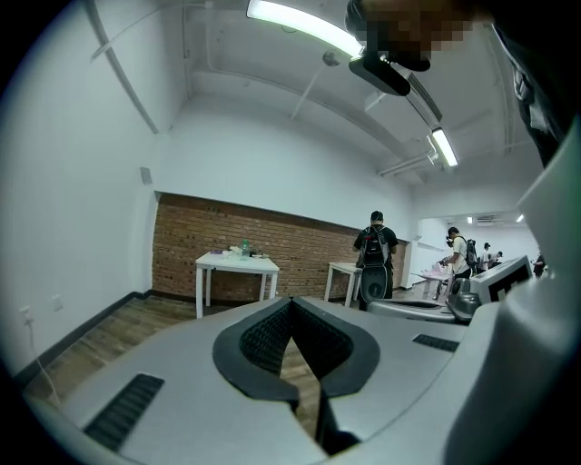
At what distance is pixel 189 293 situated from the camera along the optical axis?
1.568m

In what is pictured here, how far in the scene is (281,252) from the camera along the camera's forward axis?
6.711 ft

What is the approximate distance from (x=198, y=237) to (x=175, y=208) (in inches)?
20.62

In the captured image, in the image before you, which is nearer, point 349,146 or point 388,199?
point 349,146

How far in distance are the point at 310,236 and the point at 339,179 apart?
1158mm

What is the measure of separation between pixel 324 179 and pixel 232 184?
4.763 feet

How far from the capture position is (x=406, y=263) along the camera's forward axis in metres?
3.196

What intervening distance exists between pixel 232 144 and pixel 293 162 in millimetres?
938

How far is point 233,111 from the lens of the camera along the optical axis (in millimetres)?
1670

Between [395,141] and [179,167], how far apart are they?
3.821m

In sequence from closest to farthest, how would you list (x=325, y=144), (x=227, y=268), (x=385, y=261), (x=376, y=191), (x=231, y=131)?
(x=227, y=268) → (x=385, y=261) → (x=231, y=131) → (x=325, y=144) → (x=376, y=191)

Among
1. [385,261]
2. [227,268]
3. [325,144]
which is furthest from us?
[325,144]

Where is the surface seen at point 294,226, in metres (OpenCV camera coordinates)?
(0.096, -0.061, 2.130)

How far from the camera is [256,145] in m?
1.801

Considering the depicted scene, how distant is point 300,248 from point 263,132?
1924mm

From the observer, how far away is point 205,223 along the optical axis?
66.69 inches

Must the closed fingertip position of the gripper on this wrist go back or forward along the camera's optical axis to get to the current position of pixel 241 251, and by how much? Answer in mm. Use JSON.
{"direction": "forward", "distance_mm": 1575}

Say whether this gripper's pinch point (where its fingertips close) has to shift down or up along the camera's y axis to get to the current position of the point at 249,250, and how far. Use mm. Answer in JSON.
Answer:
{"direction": "down", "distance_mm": 175}

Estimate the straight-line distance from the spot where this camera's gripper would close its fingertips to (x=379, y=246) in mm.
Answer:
1709

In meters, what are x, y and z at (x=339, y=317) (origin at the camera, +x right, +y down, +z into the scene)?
(0.030, 0.052, 0.071)

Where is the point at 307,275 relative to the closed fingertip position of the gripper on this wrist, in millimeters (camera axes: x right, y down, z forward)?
(302, 691, 2068)

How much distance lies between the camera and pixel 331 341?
6.2cm

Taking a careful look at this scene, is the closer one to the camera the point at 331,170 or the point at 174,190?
the point at 174,190

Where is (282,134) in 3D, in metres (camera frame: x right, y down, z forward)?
(-0.091, -1.546, 1.948)

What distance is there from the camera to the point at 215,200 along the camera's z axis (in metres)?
1.627

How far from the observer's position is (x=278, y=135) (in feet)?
6.301

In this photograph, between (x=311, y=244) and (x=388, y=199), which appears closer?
(x=311, y=244)
